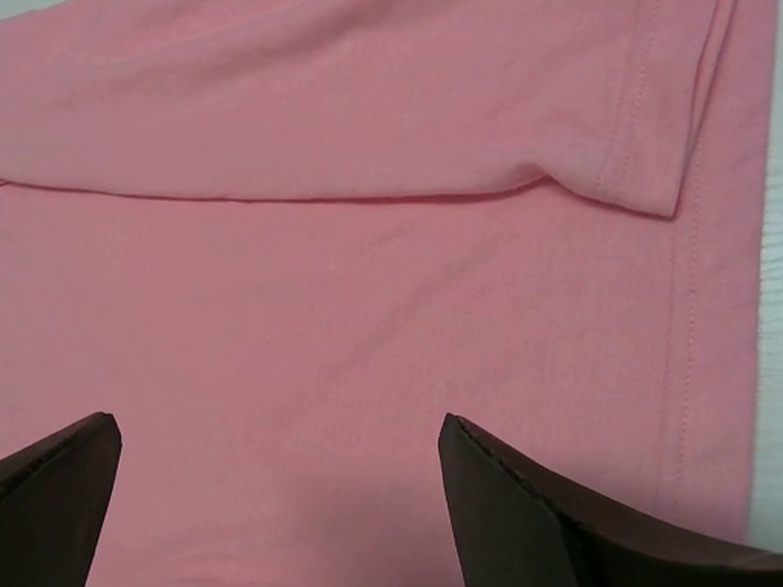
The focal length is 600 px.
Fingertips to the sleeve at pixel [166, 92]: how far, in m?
0.223 m
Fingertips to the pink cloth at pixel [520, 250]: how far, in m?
0.115 m
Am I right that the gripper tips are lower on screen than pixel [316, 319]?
yes
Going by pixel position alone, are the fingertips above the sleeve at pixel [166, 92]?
no
